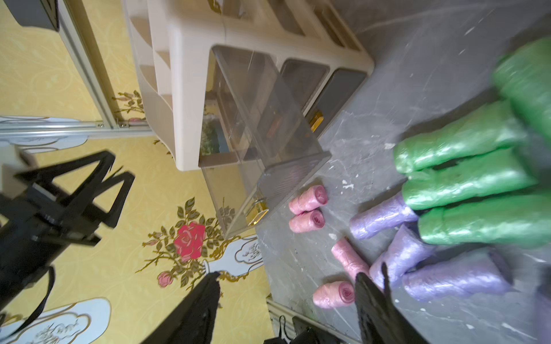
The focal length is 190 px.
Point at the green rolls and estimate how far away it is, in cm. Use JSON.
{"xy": [465, 181], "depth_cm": 18.8}
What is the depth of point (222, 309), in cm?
70.1
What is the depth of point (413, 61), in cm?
23.8
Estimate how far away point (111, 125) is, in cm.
66.4
